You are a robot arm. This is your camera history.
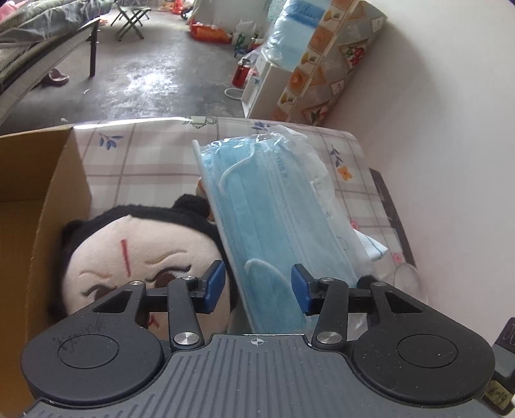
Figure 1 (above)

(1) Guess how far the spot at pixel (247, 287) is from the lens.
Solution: Around 0.156 metres.
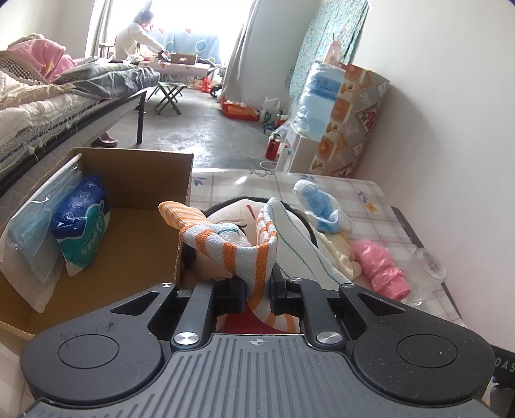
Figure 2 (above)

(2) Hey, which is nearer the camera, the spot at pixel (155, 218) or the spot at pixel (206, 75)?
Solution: The spot at pixel (155, 218), by the look of it.
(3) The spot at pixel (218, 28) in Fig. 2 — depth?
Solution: I'd say 2.837 metres.
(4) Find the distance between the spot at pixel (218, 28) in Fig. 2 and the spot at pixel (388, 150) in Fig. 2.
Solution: 3.418 metres
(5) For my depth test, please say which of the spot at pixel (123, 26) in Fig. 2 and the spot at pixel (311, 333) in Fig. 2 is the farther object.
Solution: Farther: the spot at pixel (123, 26) in Fig. 2
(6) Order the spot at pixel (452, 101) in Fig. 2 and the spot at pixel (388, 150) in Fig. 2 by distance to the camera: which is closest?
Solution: The nearer one is the spot at pixel (452, 101) in Fig. 2.
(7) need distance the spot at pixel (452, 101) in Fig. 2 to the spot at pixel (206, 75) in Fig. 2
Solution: approx 2.404 metres
